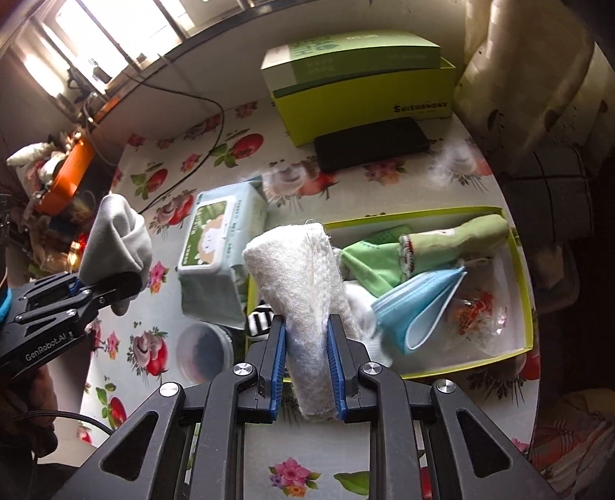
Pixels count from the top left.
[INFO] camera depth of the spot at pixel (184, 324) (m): 0.30
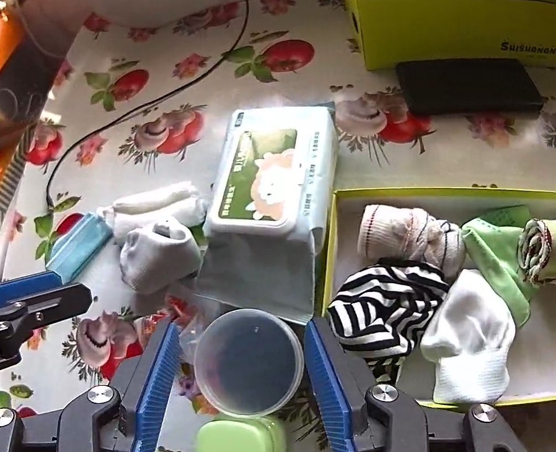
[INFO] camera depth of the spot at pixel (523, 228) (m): 0.23
